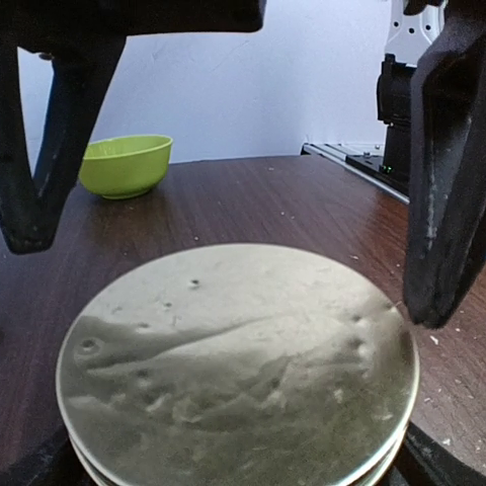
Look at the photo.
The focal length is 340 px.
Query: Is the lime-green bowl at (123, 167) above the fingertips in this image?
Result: yep
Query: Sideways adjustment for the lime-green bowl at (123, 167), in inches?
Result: 4.4 inches left
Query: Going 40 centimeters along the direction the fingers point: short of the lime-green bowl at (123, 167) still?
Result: nope
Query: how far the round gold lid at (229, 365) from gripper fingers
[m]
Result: around 0.041 meters
